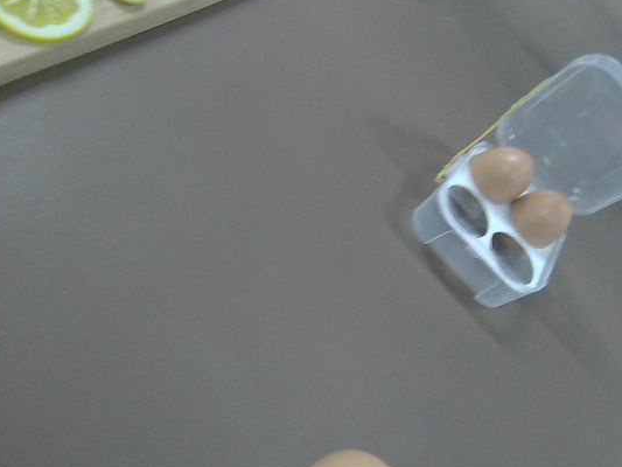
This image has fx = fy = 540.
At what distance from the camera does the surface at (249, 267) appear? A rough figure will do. 31 centimeters
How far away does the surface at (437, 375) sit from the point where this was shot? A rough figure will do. 34 centimeters
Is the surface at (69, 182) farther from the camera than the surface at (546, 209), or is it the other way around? the surface at (546, 209)
